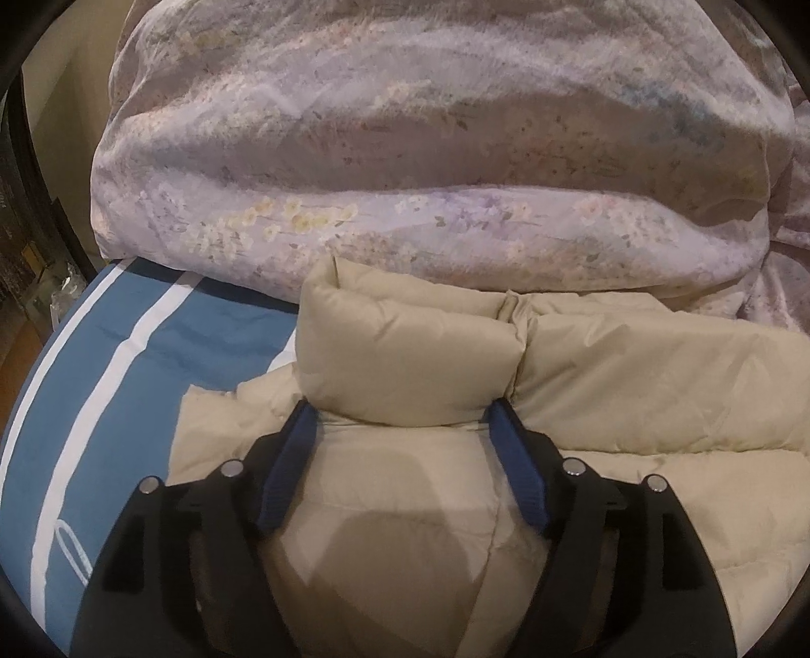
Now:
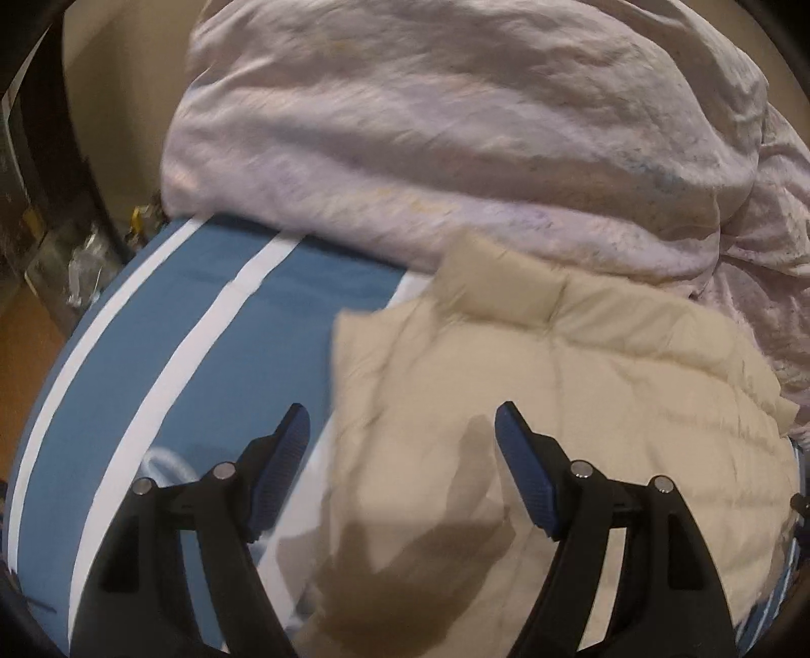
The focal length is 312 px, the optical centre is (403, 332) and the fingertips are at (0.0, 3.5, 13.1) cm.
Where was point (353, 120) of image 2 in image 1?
[214, 122]
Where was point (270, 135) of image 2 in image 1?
[149, 162]
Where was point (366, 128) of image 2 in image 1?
[227, 127]
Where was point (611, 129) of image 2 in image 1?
[585, 42]
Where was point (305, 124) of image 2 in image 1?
[173, 142]
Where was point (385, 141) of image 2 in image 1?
[248, 138]
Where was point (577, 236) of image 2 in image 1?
[559, 230]
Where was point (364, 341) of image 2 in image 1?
[206, 434]
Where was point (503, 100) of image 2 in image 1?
[399, 35]
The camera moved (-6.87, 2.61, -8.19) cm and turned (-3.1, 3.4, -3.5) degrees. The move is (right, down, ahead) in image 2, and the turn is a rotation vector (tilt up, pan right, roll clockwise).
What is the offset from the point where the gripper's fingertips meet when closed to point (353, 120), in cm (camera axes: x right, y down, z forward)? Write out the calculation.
In image 1: (214, 122)
Lens distortion: too large to triangulate
Depth by eye ≈ 19.1 cm
Right of the camera ≈ -3.7 cm
Down from the camera ≈ -15.7 cm
From the fingertips = (right, down, depth) − fingertips = (-3.7, -15.7, 19.1) − (0.0, 3.5, 13.1) = (-3.7, -19.2, 6.0) cm
Would the fingertips close on that exact spot? no
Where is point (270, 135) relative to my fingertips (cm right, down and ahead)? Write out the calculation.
In image 1: (149, 162)
Lens distortion: too large to triangulate
Depth by eye ≈ 20.5 cm
Right of the camera ≈ -11.2 cm
Down from the camera ≈ -16.5 cm
From the fingertips = (right, down, depth) − fingertips = (-11.2, -16.5, 20.5) − (0.0, 3.5, 13.1) = (-11.2, -20.0, 7.4) cm
Would the fingertips close on that exact spot? no
